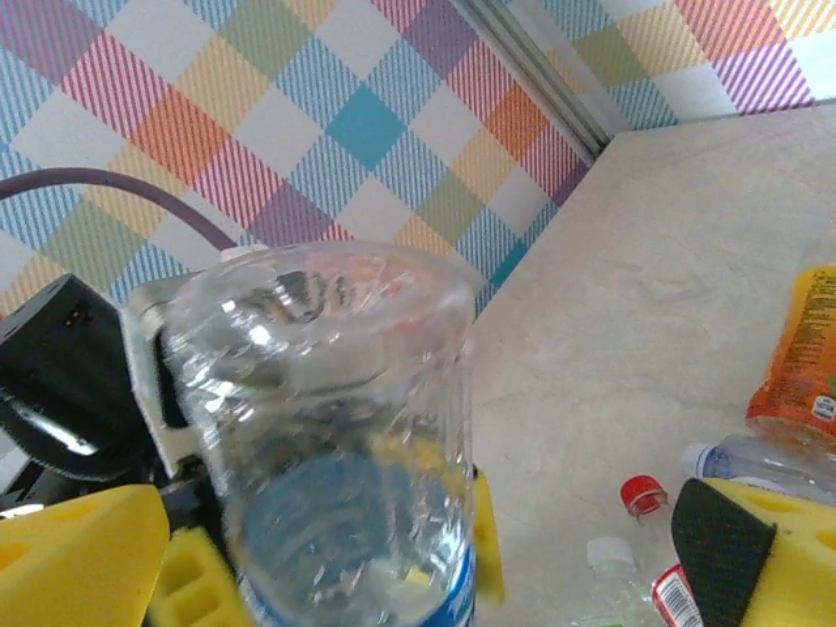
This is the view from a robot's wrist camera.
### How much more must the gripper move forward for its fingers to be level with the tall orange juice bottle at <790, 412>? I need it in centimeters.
19.2 cm from the fingertips.

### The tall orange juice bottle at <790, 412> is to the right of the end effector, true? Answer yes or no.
Yes.

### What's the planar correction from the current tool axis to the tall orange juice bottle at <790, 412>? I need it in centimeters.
It's 23.5 cm right and 12.2 cm down in the gripper's frame.

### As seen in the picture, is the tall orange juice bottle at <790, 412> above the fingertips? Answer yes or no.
Yes.

